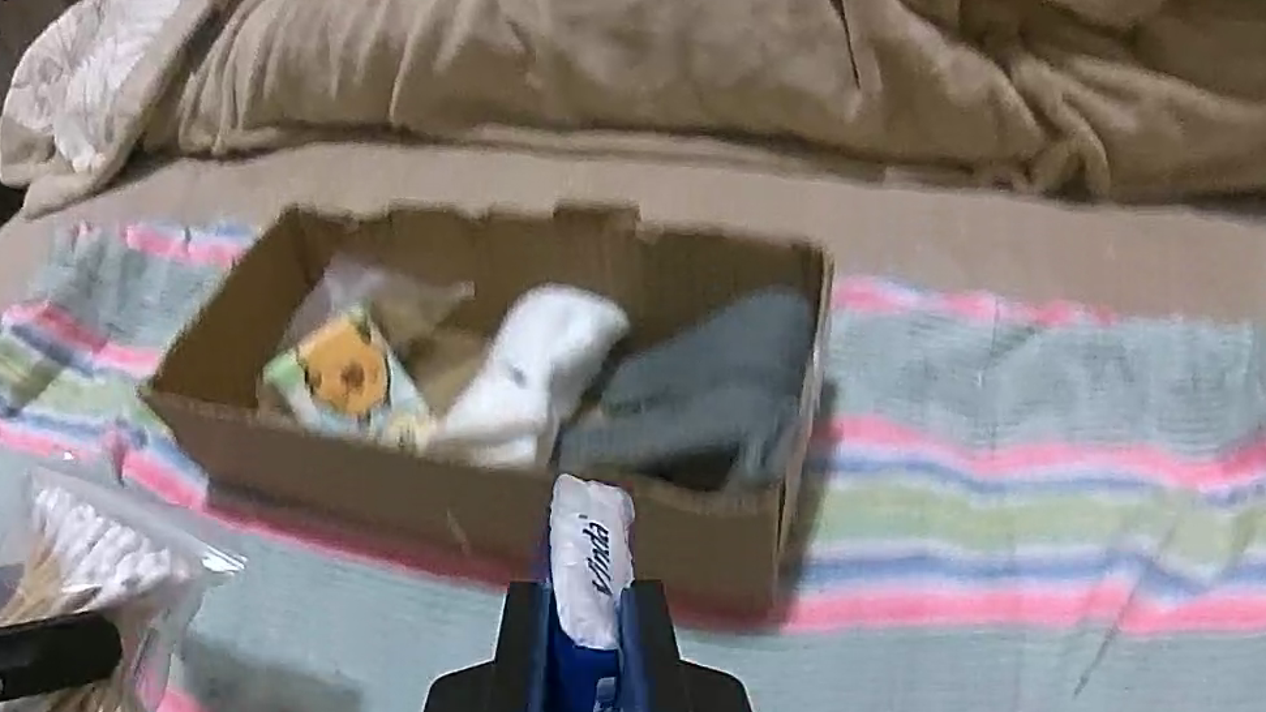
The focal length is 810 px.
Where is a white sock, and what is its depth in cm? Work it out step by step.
Position in the image: (543, 376)
Endpoints: (483, 356), (573, 411)
Size in the image = √((573 − 483)² + (411 − 356)²) = 105 px
True size ≈ 4.2 cm
Distance from the camera = focal length × true size ÷ size in the image = 810 × 4.2 ÷ 105 = 32.4 cm
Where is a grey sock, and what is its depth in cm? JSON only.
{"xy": [712, 389], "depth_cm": 27.3}
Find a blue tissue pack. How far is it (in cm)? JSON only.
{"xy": [588, 571], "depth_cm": 12.1}
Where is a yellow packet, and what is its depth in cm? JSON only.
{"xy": [347, 376], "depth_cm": 29.7}
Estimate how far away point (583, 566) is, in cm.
12.1
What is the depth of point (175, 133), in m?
0.652
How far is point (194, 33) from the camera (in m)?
0.609
